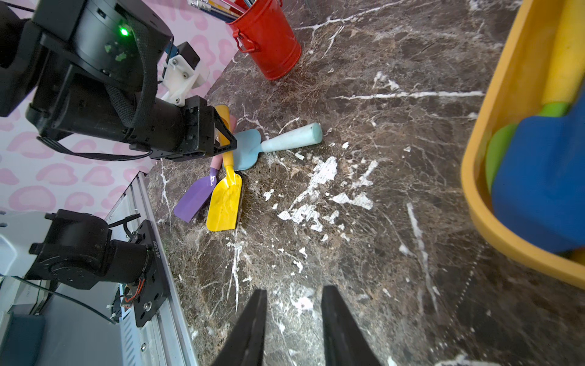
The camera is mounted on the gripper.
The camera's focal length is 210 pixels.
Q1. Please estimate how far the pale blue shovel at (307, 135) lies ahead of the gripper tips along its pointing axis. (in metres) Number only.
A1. 0.20

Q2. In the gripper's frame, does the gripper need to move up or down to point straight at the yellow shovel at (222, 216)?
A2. down

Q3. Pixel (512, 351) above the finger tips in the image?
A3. no

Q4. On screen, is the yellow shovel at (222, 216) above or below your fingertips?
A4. above

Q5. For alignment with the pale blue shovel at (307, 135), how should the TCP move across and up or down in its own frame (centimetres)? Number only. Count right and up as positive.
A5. [+2, +2]

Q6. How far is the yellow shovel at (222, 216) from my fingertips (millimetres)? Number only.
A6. 259

